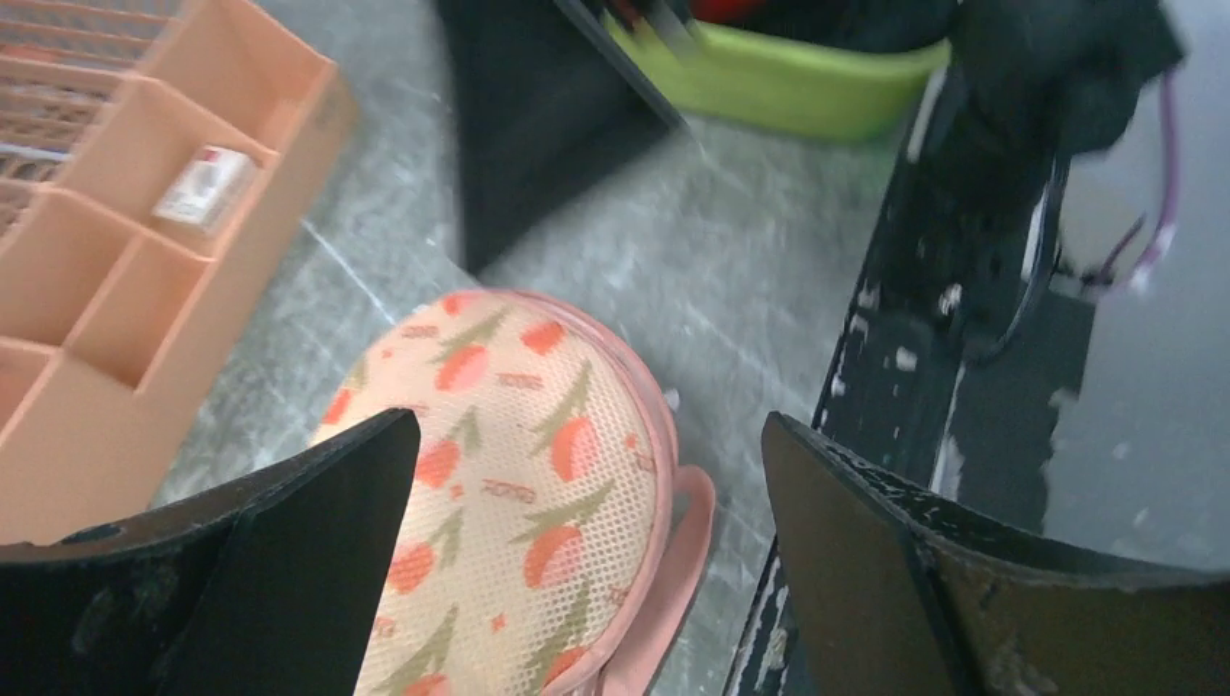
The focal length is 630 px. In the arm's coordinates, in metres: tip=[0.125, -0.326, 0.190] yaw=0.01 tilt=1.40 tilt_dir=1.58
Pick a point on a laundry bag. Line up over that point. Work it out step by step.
Laundry bag: pixel (544, 572)
Going straight down, the gripper lands at: (601, 543)
Gap right in the image ≈ -0.023 m
Gap up in the image ≈ -0.011 m
Image right, in the arm's axes = (cos(yaw), sin(yaw)) = (cos(0.01), sin(0.01)) = (1.000, 0.010)
Image up, in the arm's axes = (-sin(yaw), cos(yaw)) = (-0.010, 1.000)
Move = gap right · image right + gap up · image up = -0.023 · (1.000, 0.010) + (-0.011) · (-0.010, 1.000) = (-0.023, -0.011) m
Target = tip + move = (0.125, -0.326) + (-0.023, -0.011) = (0.102, -0.337) m
Length of the move = √((-0.023)² + (-0.011)²) = 0.025 m
Lined up before moving (within 0.02 m)? 0.025 ≥ 0.02, so no
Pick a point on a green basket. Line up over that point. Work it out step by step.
Green basket: pixel (788, 86)
Going straight down, the gripper lands at: (601, 543)
Gap right in the image ≈ 0.106 m
Gap up in the image ≈ 0.257 m
Image right, in the arm's axes = (cos(yaw), sin(yaw)) = (cos(0.01), sin(0.01)) = (1.000, 0.010)
Image up, in the arm's axes = (-sin(yaw), cos(yaw)) = (-0.010, 1.000)
Move = gap right · image right + gap up · image up = 0.106 · (1.000, 0.010) + 0.257 · (-0.010, 1.000) = (0.103, 0.258) m
Target = tip + move = (0.125, -0.326) + (0.103, 0.258) = (0.228, -0.068) m
Length of the move = √(0.103² + 0.258²) = 0.278 m
Lined up before moving (within 0.02 m)? 0.278 ≥ 0.02, so no
